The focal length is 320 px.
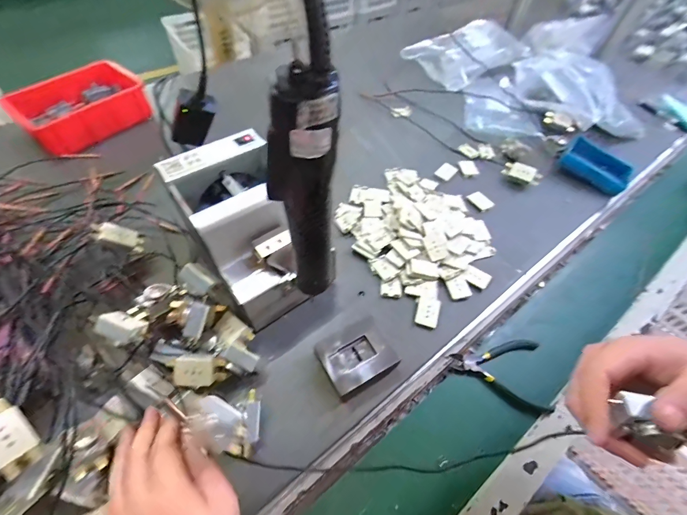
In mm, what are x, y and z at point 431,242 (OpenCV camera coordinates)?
(125, -22, 458)

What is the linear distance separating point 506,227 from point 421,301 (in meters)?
0.34

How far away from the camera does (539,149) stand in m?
0.64

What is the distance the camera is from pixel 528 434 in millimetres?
383

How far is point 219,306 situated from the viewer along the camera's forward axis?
39.6 cm

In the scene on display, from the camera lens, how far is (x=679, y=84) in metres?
1.03

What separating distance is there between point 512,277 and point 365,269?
21.0 centimetres

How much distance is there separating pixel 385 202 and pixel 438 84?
397 millimetres

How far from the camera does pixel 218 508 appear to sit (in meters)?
0.24

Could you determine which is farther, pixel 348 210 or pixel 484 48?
pixel 484 48

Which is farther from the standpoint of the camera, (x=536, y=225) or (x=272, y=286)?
(x=536, y=225)

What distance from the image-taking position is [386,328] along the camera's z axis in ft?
1.37

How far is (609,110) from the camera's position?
595 millimetres

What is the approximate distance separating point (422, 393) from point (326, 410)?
0.13 meters

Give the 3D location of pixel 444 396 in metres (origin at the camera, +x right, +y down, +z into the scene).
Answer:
(0.127, 0.175, 0.407)

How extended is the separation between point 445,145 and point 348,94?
0.736 ft

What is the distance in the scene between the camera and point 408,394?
0.40 metres

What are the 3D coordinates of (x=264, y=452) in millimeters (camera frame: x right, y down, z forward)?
(-81, 198, 327)

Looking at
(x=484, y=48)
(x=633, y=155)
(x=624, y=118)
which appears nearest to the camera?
(x=624, y=118)

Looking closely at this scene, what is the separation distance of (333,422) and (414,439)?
10.6 cm

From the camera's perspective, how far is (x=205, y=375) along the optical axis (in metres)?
0.34

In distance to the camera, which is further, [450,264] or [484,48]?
[484,48]

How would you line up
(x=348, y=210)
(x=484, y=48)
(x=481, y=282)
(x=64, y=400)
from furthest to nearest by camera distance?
(x=484, y=48)
(x=348, y=210)
(x=481, y=282)
(x=64, y=400)
